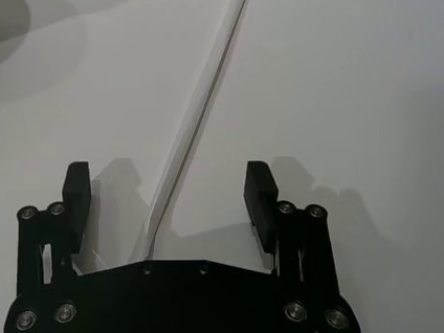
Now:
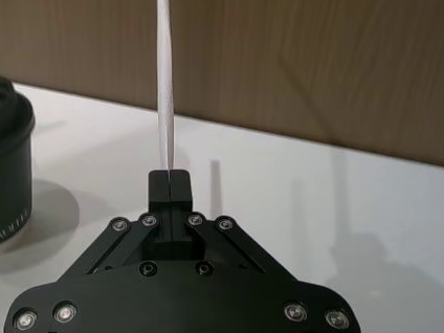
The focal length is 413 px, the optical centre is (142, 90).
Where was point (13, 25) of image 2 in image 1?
out of view
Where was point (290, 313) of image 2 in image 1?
on the gripper
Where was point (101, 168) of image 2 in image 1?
out of view
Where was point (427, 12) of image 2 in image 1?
out of view
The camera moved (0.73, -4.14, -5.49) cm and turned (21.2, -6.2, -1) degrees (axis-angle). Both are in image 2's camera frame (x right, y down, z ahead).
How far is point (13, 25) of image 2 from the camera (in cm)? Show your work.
In image 1: out of view, so can't triangulate
Depth by eye ≈ 47.3 cm
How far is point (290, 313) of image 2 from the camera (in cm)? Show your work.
In image 1: it moves with the camera, so can't triangulate
Depth by eye ≈ 10.0 cm
